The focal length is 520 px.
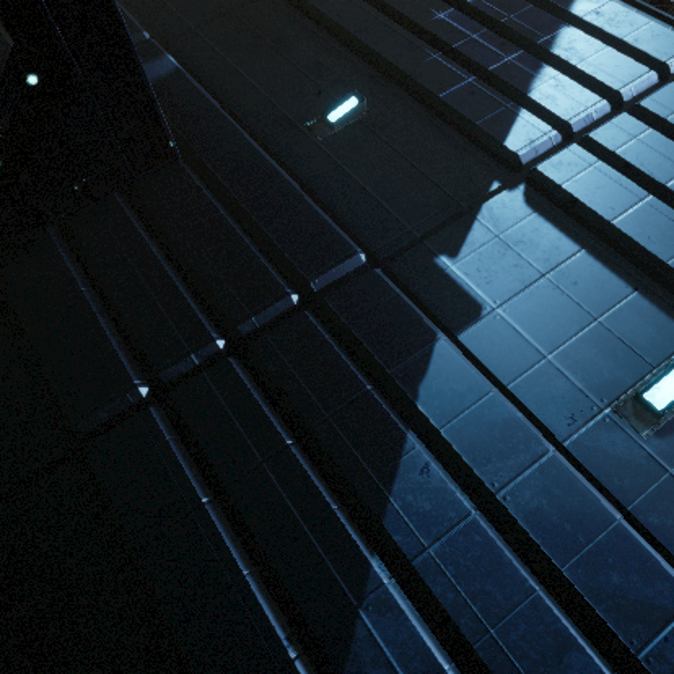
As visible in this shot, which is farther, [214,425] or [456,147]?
[456,147]

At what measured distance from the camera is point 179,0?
960cm

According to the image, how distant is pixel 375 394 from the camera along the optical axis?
5.11 metres

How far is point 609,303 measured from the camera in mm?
5674

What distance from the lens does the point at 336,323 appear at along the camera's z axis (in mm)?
5627

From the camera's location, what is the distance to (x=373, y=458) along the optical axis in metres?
4.76

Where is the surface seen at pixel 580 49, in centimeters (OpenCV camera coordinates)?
(350, -412, 765)

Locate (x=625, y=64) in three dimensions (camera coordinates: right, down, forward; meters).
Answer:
(4.03, -3.79, 7.41)

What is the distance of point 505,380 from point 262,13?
7.72 meters

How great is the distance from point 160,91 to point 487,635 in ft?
26.5

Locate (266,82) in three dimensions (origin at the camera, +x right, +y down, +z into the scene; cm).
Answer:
(-109, -389, 817)

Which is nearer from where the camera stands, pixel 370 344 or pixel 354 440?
pixel 354 440

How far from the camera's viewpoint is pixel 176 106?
7.68m

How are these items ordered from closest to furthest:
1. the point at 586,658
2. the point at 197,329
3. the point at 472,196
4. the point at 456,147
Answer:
the point at 586,658
the point at 197,329
the point at 472,196
the point at 456,147

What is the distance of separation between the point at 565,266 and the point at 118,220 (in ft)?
17.8

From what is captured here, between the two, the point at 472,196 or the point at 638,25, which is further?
the point at 638,25

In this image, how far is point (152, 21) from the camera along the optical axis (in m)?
9.30

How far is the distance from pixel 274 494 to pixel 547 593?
2.43 m

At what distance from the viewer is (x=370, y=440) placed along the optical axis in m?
4.85

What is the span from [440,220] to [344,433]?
10.1ft

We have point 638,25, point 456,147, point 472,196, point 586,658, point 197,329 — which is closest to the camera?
point 586,658

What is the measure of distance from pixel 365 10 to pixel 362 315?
19.2 feet

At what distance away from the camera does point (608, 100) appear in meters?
7.23
